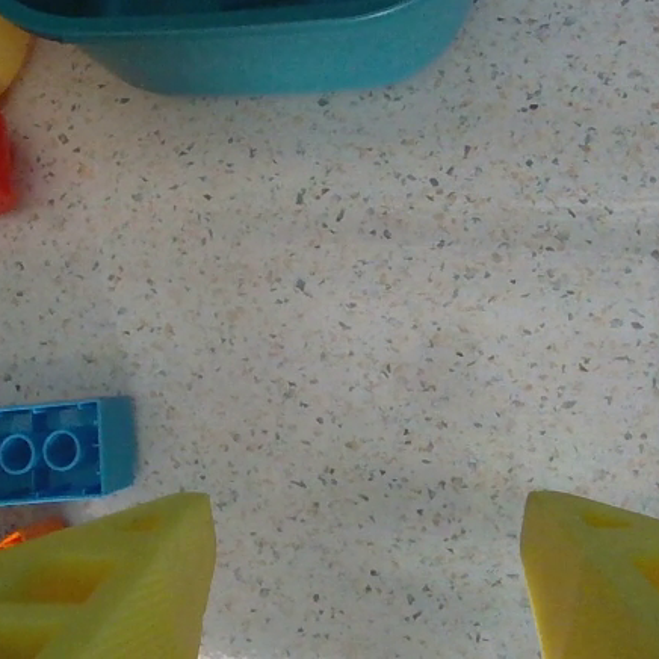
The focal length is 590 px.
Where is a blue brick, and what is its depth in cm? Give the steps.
Pixel: (55, 451)
Edge pixels: (24, 407), (33, 502)
Size in the image = √((33 − 24)² + (502 − 407)²) = 95 px
Physical size ≈ 3.1 cm
Depth = focal length × physical size ÷ size in the image = 590 × 3.1 ÷ 95 = 19.3 cm
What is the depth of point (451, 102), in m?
0.210
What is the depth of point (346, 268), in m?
0.208
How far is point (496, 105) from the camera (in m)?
0.208
